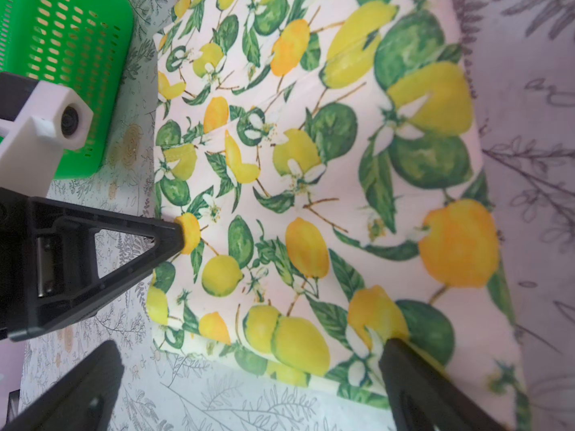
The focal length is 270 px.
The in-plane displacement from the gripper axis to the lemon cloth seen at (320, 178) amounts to 3.1 cm right and 4.1 cm up.
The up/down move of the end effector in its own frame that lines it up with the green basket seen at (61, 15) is 12.0 cm up.
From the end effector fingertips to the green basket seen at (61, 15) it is 30.6 cm.
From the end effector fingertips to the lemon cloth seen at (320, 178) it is 7.6 cm.
